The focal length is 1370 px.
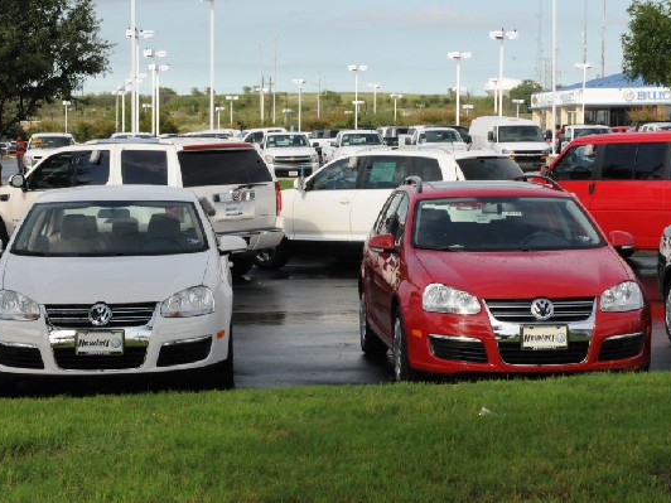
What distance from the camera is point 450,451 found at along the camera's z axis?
276 inches

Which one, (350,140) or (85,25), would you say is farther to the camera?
(350,140)

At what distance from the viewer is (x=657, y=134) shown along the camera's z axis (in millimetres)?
19842

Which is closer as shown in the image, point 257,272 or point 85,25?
point 257,272

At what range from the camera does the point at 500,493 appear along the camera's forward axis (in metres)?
6.17

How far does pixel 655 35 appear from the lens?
56.1 meters

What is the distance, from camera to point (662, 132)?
19.9 m

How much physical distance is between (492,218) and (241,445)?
4.51 m

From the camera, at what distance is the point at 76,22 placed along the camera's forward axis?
1530 inches

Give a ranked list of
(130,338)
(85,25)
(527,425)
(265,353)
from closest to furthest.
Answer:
(527,425)
(130,338)
(265,353)
(85,25)

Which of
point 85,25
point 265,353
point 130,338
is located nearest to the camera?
point 130,338

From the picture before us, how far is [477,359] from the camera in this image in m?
9.71

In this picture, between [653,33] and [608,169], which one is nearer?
[608,169]

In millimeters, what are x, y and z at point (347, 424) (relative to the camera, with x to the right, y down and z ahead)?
(69, 992, 7871)

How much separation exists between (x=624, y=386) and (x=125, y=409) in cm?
332

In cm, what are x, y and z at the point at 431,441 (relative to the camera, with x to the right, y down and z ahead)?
(51, 101, 730)

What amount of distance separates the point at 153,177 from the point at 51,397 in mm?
8788

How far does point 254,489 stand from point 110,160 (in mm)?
12544

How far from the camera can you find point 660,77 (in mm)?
57138

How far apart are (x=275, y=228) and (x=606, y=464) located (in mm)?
12811

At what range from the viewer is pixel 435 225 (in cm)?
1117

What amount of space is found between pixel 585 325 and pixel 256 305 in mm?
7391

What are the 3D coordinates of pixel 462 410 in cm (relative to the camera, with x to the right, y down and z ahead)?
(77, 96, 827)
